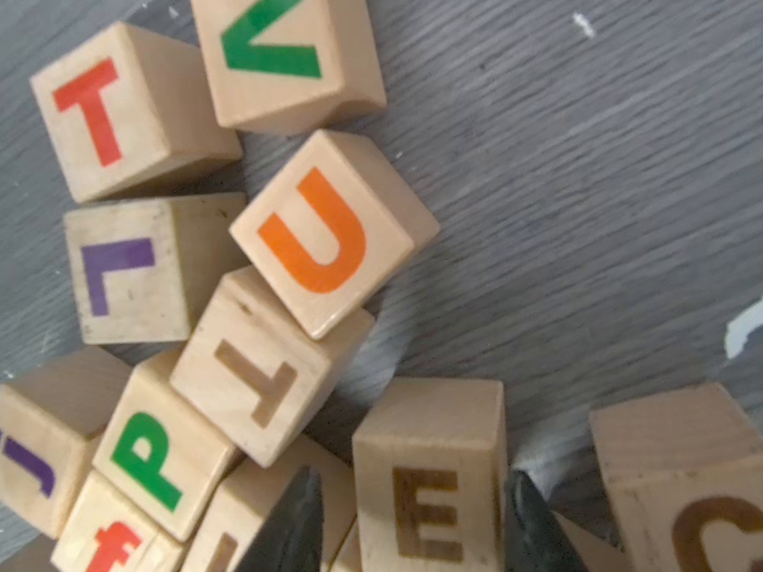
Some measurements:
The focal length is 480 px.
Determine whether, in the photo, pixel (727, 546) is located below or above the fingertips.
In the photo, pixel (727, 546) is below the fingertips.
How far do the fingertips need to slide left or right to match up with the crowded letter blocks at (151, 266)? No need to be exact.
It's 6cm to the left.
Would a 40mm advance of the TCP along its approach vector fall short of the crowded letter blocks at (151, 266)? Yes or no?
No.
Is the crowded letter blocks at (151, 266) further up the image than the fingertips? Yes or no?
Yes.
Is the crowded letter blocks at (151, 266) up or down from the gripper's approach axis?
Shift up.
